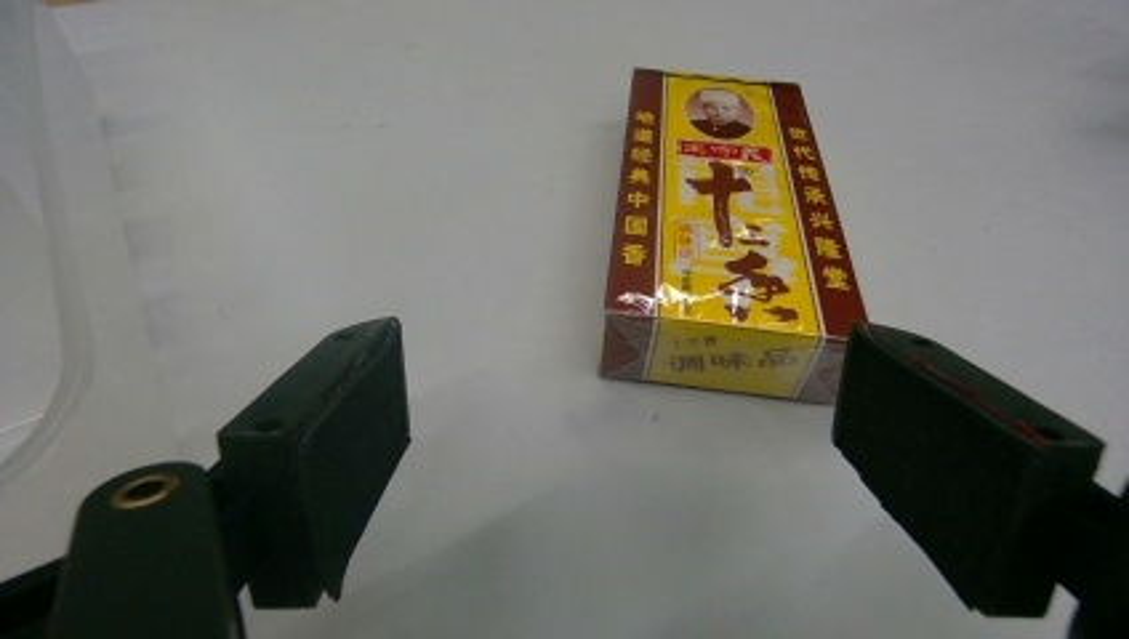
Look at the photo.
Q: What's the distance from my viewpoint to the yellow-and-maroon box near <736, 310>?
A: About 13 cm
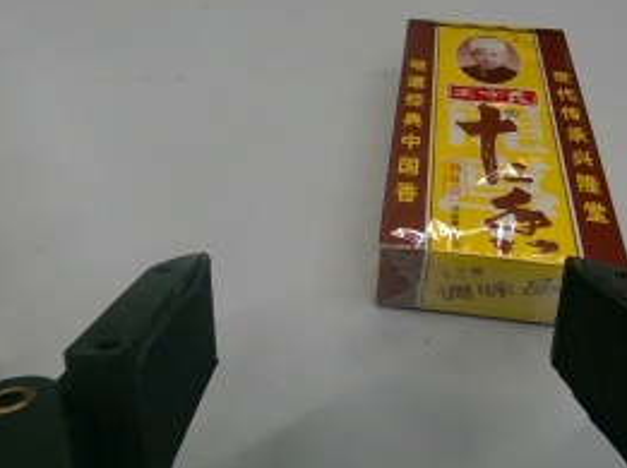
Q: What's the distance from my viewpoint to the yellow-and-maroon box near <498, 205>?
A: About 13 cm
